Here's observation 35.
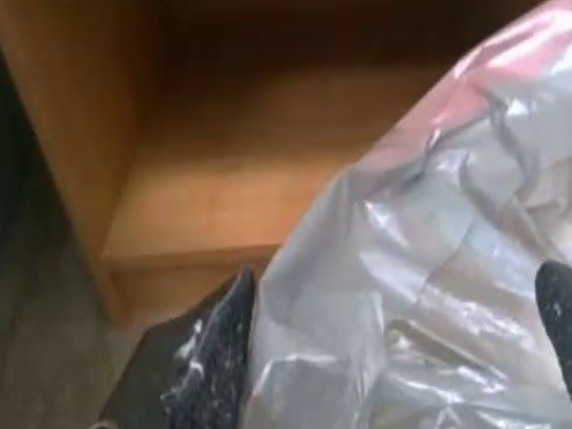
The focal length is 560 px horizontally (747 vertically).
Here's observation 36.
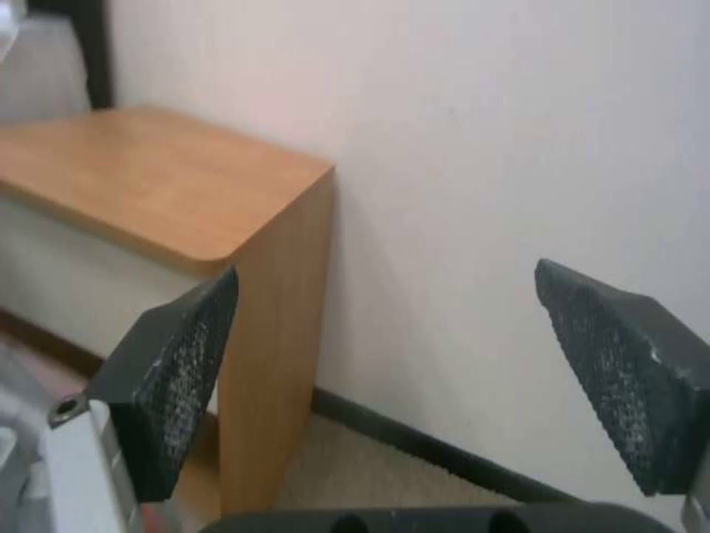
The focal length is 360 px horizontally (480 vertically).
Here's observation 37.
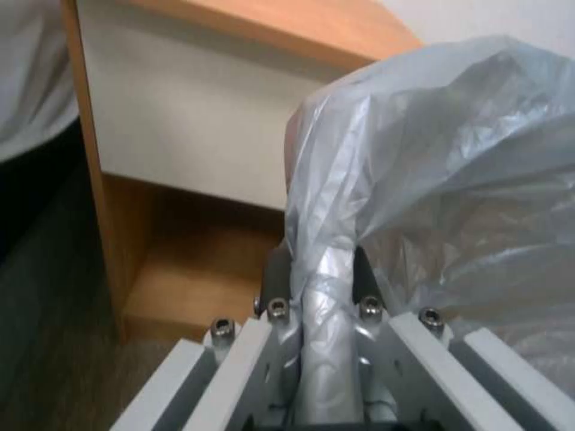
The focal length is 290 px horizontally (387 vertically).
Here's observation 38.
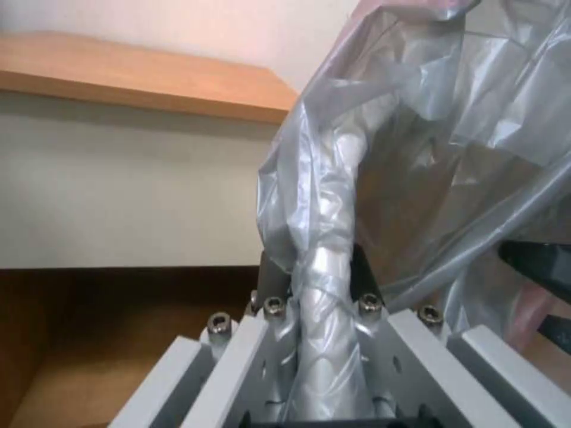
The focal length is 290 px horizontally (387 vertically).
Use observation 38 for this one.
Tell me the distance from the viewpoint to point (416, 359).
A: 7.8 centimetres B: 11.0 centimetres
A

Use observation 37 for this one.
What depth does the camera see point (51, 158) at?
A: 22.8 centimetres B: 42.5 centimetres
B

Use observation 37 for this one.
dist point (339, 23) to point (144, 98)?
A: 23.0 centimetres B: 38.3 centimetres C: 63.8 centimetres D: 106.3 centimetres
A

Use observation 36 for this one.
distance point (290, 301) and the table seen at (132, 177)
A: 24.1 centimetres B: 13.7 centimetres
A

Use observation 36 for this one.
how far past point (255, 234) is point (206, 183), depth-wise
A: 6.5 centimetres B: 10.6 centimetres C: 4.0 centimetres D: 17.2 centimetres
A

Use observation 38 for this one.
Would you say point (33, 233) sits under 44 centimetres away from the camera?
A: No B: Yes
B

